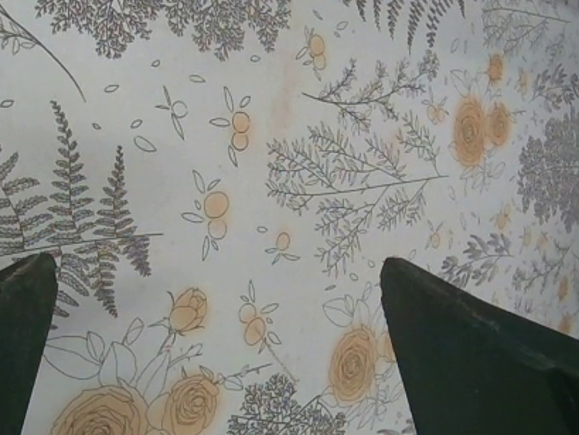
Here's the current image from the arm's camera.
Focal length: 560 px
Input: Give me the range from the camera to the spot at pixel (425, 108).
Output: Estimated at 33.3 centimeters.
Input: Please report the distance between the lens and the spot at pixel (363, 169).
Output: It's roughly 29.4 centimeters from the lens.
Input: At what distance from the camera does the spot at pixel (544, 260) appear?
Output: Roughly 47.5 centimeters from the viewpoint.
Input: depth from camera for the spot at pixel (300, 296)
Output: Around 26.7 centimeters.
Input: In this image, is the spot at pixel (525, 268) over 60 centimeters away from the camera? Yes or no?
Output: no
